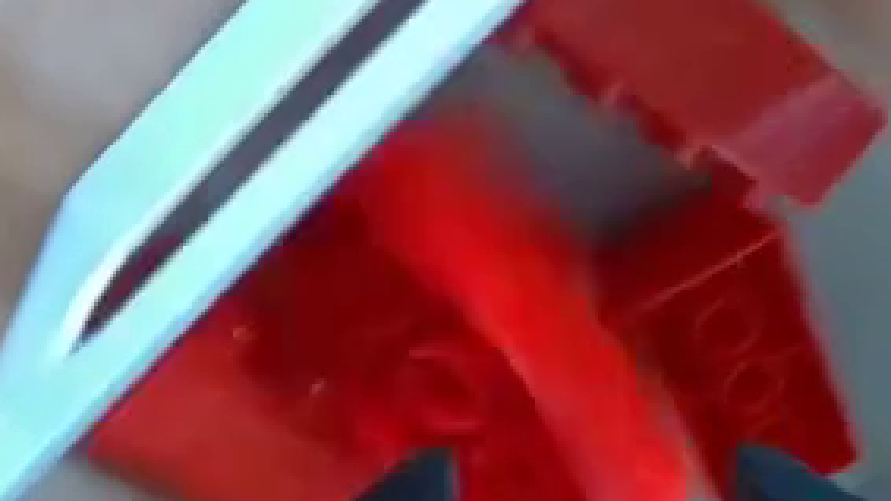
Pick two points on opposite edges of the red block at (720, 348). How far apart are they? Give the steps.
Actual span ~ 2.7 cm
Edges: (659, 370), (805, 318)
Span in the image = sqrt((805 - 659)**2 + (370 - 318)**2) = 155 px
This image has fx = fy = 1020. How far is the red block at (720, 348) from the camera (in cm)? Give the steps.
Distance from the camera = focal length * actual span / span in the image = 1020 * 2.7 / 155 = 17.8 cm
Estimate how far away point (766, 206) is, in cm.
19.1
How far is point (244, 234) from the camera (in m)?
0.080
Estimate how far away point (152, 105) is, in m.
0.156
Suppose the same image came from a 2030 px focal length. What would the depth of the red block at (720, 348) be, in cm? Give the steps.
Distance from the camera = focal length * actual span / span in the image = 2030 * 2.7 / 155 = 35.4 cm
